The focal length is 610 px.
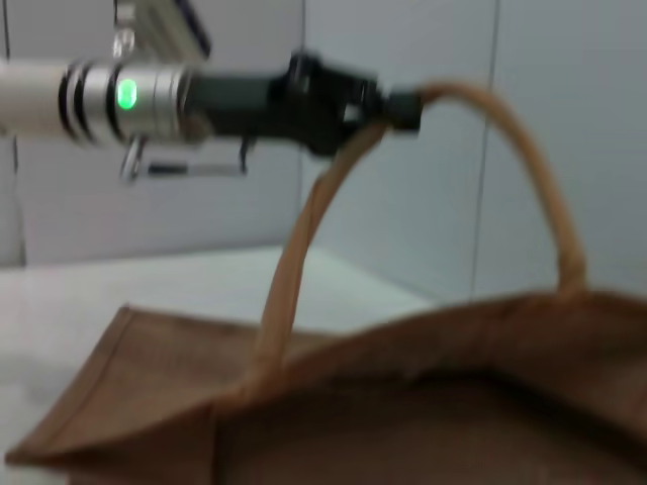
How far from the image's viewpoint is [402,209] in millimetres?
672

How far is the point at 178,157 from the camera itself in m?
0.765

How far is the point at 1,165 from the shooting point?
2.220ft

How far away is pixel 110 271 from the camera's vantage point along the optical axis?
2.353 feet

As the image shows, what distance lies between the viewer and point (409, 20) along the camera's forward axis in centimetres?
63.6

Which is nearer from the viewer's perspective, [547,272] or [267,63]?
[547,272]

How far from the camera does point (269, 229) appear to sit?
2.793ft

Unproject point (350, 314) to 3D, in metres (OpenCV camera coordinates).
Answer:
(0.019, 0.069, 0.597)

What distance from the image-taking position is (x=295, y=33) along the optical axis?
0.805 metres

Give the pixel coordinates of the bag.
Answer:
(404,404)

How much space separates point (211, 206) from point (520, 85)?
17.07 inches

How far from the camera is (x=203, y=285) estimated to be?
2.212 ft

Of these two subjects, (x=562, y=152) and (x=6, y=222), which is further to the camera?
(x=6, y=222)

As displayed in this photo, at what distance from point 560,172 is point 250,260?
0.410 meters

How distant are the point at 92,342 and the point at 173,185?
30.5 centimetres

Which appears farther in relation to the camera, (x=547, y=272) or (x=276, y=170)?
(x=276, y=170)

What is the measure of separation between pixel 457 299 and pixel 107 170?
43.7cm

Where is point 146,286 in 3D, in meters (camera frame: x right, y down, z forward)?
(-0.200, 0.046, 0.666)
